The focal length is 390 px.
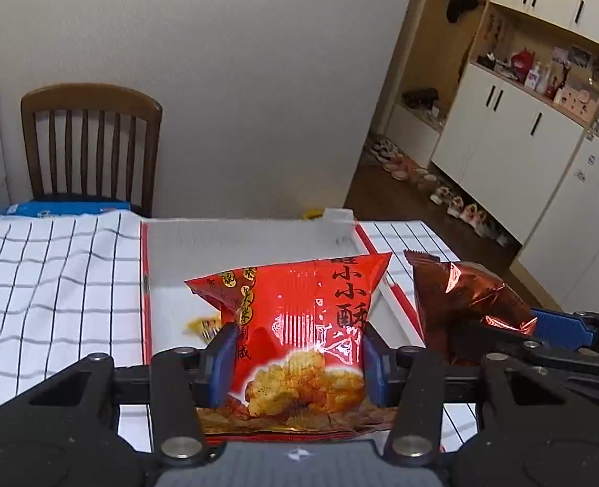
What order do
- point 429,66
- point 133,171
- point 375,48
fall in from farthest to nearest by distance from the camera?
point 429,66 > point 375,48 > point 133,171

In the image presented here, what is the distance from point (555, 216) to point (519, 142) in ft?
1.595

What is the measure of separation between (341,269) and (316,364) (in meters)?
0.041

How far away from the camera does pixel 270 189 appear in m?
1.420

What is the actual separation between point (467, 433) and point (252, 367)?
404 millimetres

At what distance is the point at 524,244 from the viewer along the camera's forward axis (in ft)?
6.670

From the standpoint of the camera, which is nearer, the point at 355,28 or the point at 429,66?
the point at 355,28

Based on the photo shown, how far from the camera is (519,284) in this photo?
201.8 centimetres

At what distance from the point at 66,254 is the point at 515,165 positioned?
2.286 metres

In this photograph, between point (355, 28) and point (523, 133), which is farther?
point (523, 133)

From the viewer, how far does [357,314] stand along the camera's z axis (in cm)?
13.9

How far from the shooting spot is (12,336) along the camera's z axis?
0.354 metres

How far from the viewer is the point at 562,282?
1.791 metres

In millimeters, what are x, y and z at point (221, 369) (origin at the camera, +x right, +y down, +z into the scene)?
(-22, 36, 107)

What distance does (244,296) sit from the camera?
149mm

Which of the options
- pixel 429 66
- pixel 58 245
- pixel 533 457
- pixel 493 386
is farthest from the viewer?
pixel 429 66

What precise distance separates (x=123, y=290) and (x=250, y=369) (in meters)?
0.393

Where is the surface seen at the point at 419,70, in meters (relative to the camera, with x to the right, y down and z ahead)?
(0.974, -1.398, 2.873)

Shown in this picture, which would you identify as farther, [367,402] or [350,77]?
[350,77]

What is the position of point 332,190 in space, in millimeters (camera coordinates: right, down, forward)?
(129, -208, 1538)

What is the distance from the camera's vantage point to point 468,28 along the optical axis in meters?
2.515

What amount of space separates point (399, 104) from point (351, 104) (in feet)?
6.177

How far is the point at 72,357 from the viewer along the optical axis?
368mm
